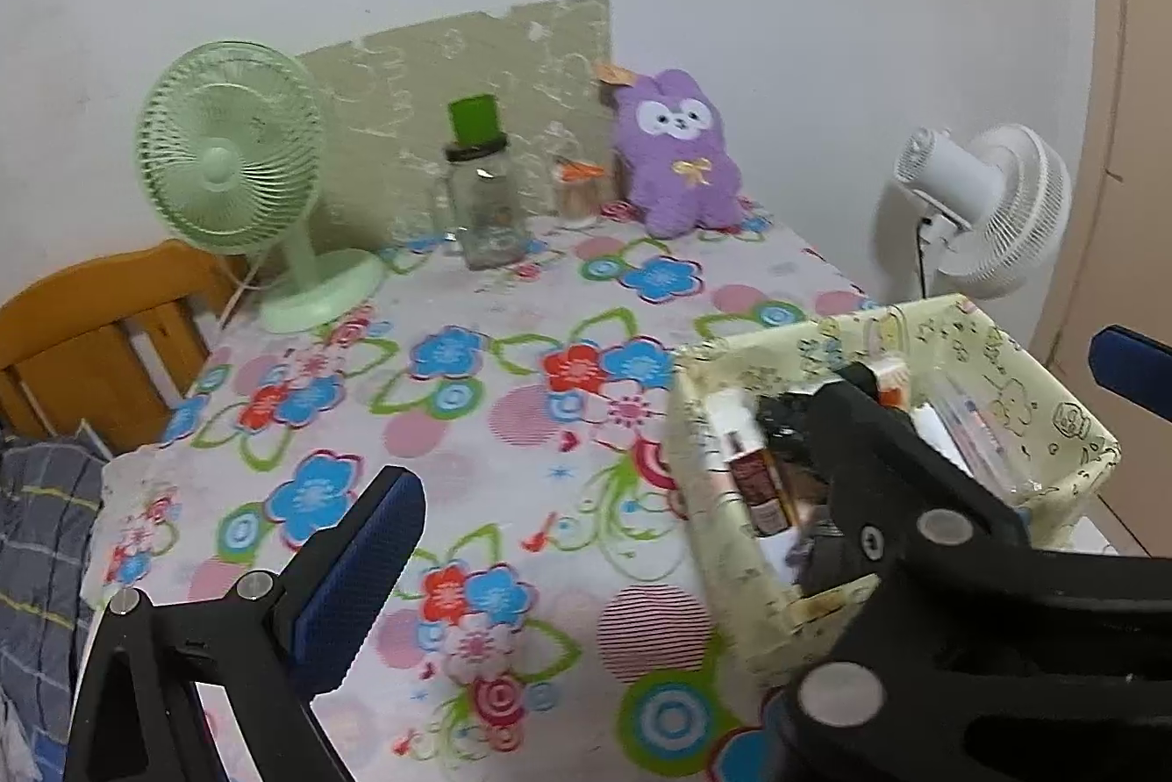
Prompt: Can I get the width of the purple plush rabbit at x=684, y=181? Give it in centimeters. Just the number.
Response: 12.1

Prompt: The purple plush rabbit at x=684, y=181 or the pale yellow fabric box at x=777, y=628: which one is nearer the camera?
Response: pale yellow fabric box

